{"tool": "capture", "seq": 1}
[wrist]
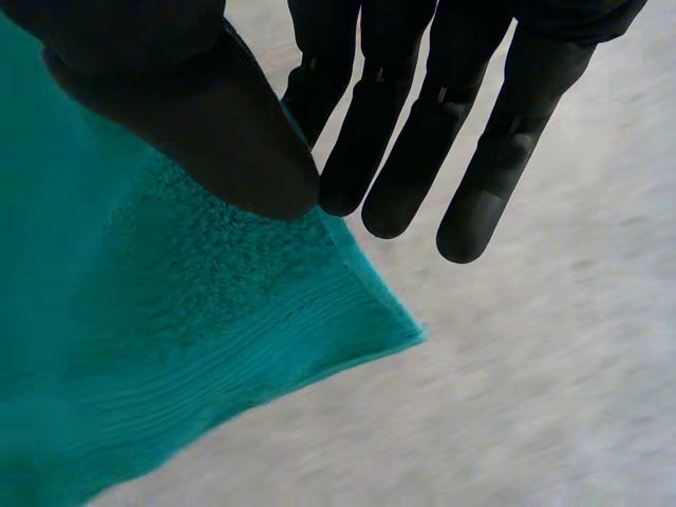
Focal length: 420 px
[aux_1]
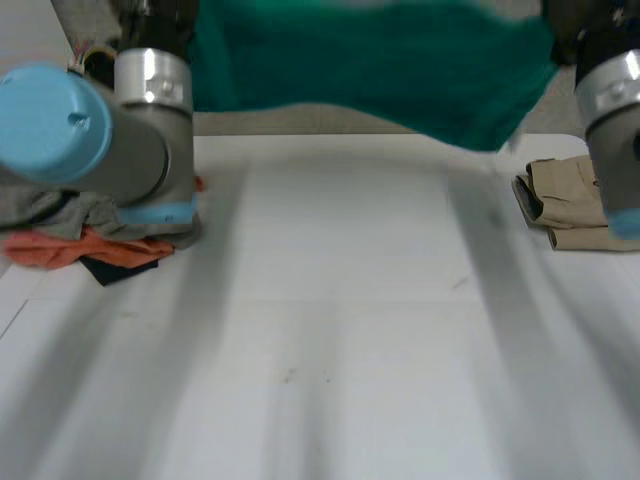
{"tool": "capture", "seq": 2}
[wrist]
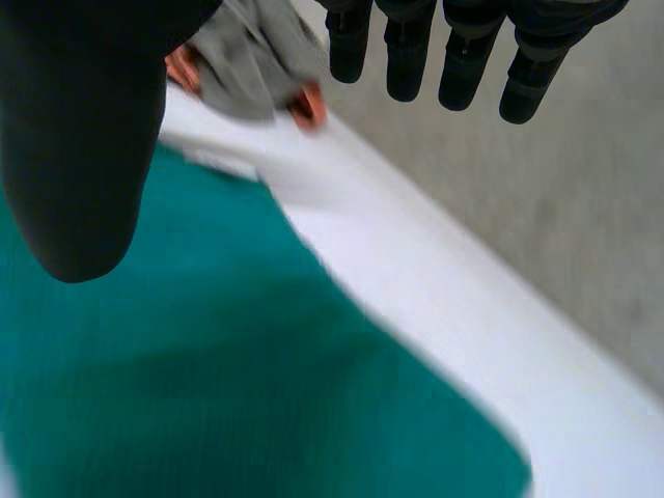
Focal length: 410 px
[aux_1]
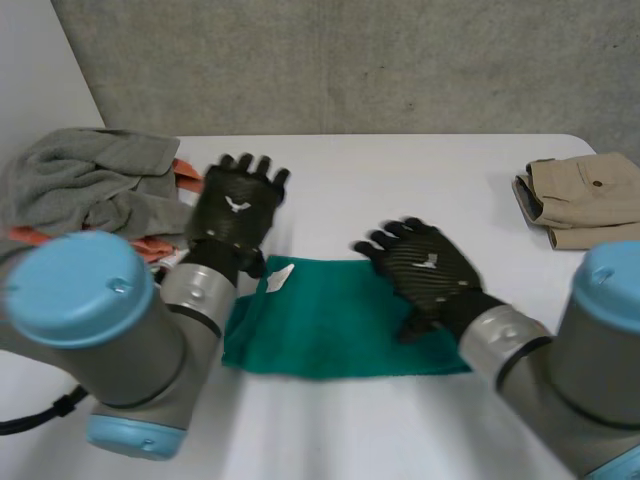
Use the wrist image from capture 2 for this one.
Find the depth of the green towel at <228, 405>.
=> Around 19.7 cm
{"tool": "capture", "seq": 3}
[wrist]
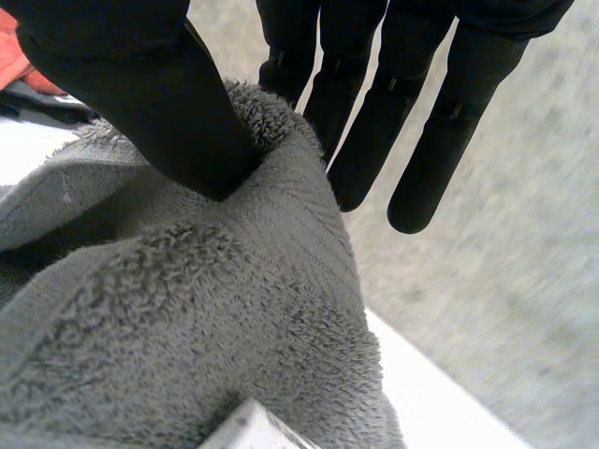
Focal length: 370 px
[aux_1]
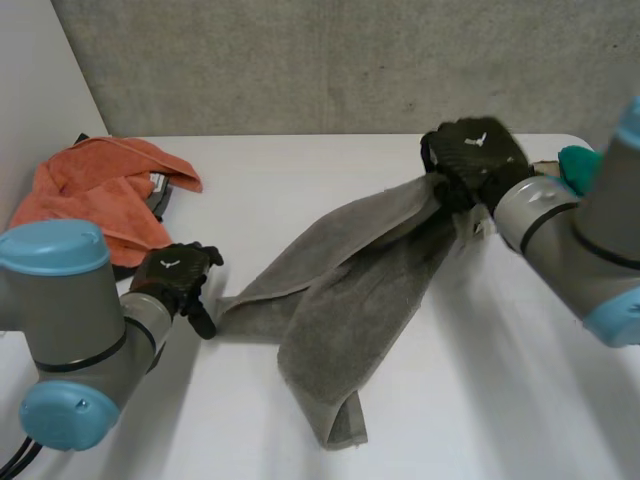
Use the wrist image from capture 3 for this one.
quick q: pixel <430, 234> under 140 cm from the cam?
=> Yep
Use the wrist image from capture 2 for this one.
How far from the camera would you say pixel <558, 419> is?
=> Around 34.4 cm
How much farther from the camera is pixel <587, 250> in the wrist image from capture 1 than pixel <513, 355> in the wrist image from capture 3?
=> 10.4 cm
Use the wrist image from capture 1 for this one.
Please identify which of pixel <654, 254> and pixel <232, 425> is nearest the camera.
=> Pixel <232, 425>
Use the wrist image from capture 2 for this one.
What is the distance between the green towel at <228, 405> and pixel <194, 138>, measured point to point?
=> Around 28.6 cm
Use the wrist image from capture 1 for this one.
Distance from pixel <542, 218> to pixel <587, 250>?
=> Around 9.0 cm
